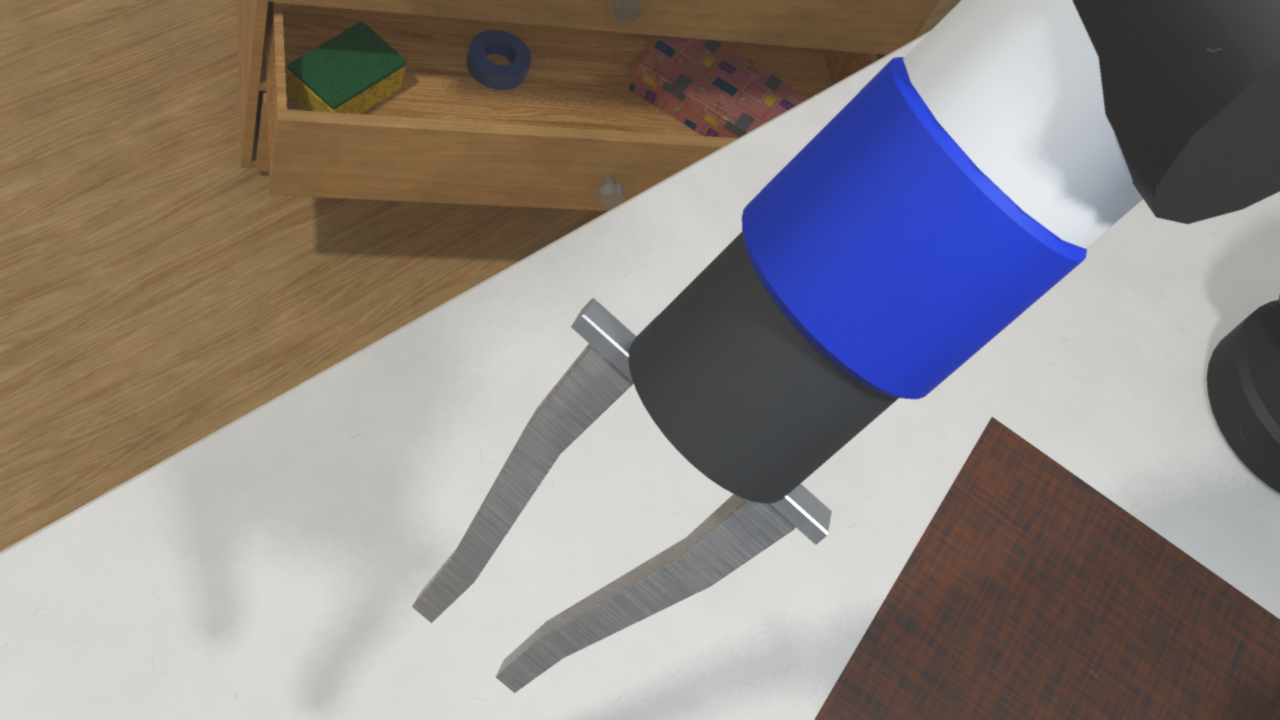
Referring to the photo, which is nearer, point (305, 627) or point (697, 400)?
point (697, 400)

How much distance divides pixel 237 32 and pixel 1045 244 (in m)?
1.392

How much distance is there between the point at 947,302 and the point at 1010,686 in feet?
1.191

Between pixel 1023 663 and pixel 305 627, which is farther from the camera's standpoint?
pixel 1023 663

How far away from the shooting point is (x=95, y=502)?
2.019 ft

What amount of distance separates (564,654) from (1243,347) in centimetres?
47.8

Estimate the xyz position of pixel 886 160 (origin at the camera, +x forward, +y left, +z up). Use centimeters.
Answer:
(37.6, -6.2, 5.0)

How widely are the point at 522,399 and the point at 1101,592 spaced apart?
29.8 centimetres

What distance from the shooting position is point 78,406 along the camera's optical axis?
53.03 inches

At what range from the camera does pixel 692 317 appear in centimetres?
41.6

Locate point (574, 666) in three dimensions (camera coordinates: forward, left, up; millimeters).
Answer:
(637, 28, -130)

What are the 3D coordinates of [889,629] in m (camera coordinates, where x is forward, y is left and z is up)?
(0.688, -0.115, -0.124)

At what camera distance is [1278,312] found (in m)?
0.819

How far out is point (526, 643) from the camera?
0.494 metres

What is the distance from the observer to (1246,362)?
0.793 m

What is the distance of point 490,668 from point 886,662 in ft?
0.597

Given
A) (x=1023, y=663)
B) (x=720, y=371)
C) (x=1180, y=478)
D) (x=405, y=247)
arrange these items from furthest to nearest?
1. (x=405, y=247)
2. (x=1180, y=478)
3. (x=1023, y=663)
4. (x=720, y=371)

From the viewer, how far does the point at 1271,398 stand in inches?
30.85

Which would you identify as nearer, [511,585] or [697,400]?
[697,400]

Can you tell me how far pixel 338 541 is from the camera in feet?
2.087

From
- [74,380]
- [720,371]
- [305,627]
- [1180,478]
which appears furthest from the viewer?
[74,380]

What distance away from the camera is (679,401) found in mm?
414
